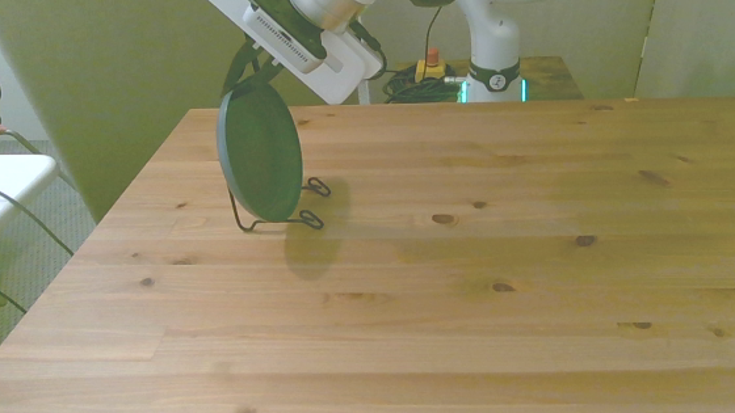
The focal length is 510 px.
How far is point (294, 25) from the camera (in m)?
0.555
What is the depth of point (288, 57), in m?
0.573
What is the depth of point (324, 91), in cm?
59.3
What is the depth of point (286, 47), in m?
0.567
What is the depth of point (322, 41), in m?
0.562
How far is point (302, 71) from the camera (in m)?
0.582
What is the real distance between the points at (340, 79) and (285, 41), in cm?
7.2
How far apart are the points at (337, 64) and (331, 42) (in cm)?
2.8
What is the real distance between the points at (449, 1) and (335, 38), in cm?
14.7
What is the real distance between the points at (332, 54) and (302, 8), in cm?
7.0
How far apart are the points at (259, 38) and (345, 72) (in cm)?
10.1
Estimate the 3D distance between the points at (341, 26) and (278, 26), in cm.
7.1
